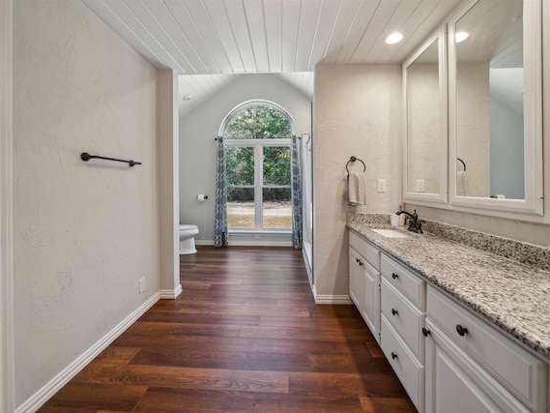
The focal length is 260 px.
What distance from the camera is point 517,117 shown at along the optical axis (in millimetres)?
1253

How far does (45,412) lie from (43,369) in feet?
0.65

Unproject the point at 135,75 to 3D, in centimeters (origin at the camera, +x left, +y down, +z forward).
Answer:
(116, -109, 215)

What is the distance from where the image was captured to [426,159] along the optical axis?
6.74 ft

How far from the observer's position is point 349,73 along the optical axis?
2445 millimetres

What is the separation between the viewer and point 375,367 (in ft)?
5.29

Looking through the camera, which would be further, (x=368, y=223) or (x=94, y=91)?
(x=368, y=223)

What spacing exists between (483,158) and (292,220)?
11.7 feet

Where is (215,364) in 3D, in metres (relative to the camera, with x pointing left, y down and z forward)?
(0.38, 1.00, 1.64)

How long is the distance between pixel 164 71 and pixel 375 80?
2.03 meters

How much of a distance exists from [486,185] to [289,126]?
398 centimetres

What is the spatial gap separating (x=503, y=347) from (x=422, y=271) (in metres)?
0.39

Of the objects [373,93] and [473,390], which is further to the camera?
[373,93]

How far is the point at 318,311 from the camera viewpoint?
234cm

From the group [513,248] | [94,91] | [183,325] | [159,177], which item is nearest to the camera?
[513,248]

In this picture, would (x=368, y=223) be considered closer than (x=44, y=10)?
No

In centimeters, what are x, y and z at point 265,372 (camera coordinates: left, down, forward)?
(6, 101, 157)

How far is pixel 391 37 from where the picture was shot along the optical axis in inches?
78.6

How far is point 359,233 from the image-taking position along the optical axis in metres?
2.12

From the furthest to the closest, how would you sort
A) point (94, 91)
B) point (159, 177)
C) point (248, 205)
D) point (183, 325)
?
point (248, 205) → point (159, 177) → point (183, 325) → point (94, 91)

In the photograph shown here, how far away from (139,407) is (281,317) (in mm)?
1178

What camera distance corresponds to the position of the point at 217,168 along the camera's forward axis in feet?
16.0

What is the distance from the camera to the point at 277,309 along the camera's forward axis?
7.74ft
